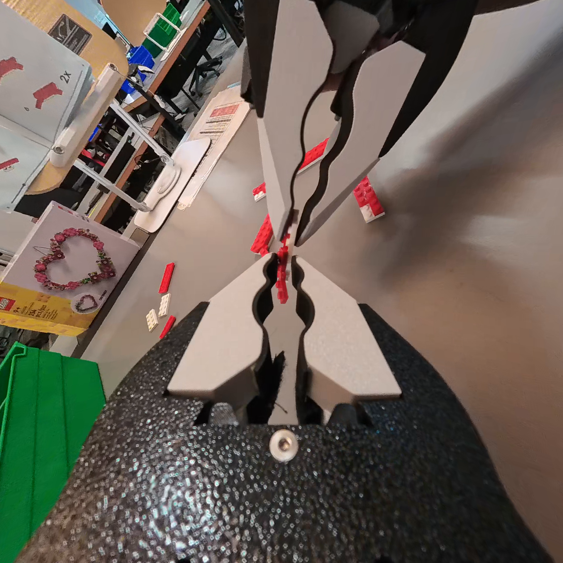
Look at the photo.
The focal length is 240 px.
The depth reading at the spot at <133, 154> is 141.0 centimeters.
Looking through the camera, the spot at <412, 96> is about 10.8 centimeters away.
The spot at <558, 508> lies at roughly 9.9 centimeters from the camera.
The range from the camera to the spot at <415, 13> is 9.7 centimeters.
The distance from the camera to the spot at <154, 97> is 136.9 centimeters.
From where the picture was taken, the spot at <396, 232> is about 18.6 centimeters away.
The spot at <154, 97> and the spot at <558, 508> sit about 192.0 centimeters from each other.
